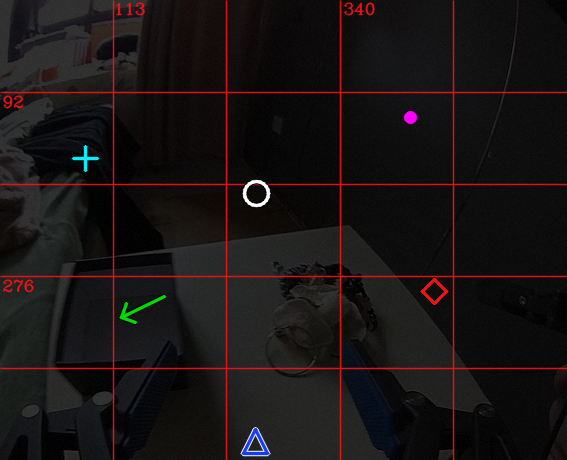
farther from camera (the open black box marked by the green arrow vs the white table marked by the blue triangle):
open black box
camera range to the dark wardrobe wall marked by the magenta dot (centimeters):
67.6
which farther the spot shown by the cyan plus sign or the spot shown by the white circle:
spot shown by the white circle
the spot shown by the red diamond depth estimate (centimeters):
65.7
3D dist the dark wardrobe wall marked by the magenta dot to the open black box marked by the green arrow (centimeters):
80.3
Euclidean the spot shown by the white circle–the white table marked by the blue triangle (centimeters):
133.4
